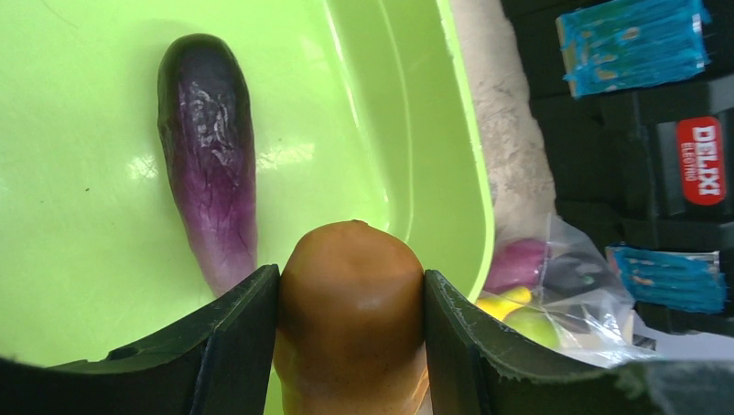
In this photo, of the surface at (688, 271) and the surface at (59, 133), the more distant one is the surface at (688, 271).
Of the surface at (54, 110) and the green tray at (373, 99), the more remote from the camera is the green tray at (373, 99).
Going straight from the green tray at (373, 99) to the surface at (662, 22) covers 0.199 metres.
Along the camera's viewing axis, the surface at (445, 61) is 0.226 metres out.
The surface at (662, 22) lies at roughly 0.259 metres from the camera.
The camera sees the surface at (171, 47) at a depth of 0.187 metres.
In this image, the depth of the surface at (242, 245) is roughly 0.207 metres.
